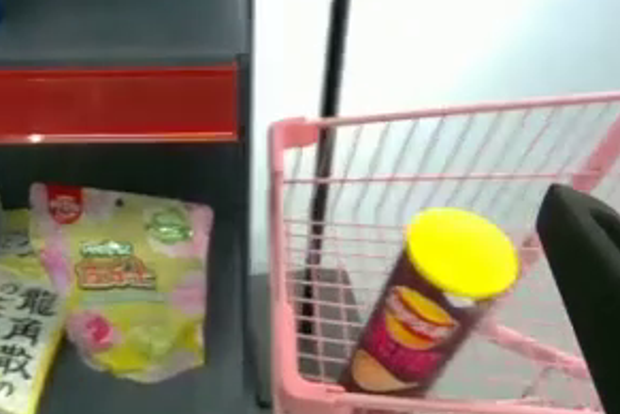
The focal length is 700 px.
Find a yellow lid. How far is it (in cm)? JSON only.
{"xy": [463, 255], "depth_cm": 42.7}
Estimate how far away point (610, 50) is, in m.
2.167
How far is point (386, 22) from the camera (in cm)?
225.2
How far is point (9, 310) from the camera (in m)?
0.745
